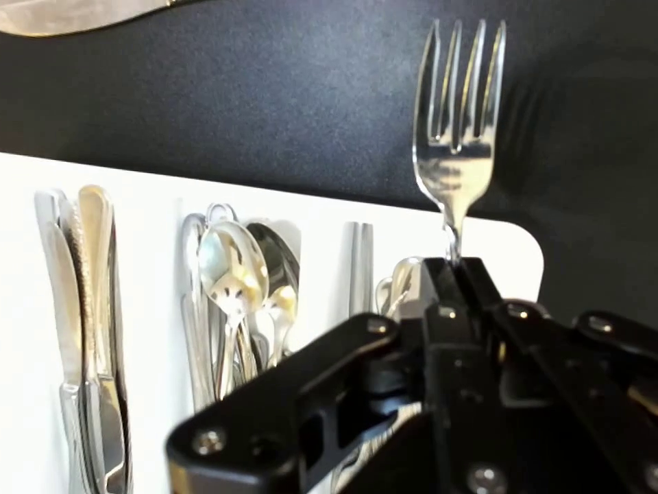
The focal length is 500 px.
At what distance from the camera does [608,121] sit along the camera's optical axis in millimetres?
214

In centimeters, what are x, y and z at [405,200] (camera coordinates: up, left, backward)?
(2.3, -3.8, -24.8)

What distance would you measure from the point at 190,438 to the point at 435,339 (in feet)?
0.180

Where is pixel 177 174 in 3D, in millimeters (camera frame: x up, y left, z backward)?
(39, 81, -280)

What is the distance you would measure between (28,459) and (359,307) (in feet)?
0.786

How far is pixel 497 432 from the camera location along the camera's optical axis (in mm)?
76

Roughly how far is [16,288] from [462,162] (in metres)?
0.268

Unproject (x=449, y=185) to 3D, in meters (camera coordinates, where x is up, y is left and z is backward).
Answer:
(0.020, -0.040, -0.165)

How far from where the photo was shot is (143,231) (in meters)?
0.272

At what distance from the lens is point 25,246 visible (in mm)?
304

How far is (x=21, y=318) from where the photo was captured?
31.0 centimetres

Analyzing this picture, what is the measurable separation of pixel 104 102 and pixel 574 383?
271 mm

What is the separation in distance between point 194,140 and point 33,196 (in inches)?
4.12

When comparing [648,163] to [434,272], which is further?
[648,163]

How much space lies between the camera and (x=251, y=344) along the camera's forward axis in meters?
0.288

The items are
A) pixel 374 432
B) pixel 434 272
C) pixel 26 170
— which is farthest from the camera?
pixel 26 170

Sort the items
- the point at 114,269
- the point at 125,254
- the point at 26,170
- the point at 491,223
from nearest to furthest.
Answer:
the point at 491,223 → the point at 26,170 → the point at 125,254 → the point at 114,269

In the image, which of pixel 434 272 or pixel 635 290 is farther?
pixel 635 290

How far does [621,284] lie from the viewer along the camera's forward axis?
0.230 meters

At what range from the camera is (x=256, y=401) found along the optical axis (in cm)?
9.5

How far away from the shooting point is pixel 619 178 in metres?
0.219

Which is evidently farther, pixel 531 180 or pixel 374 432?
pixel 531 180

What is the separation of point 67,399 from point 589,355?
0.330 metres
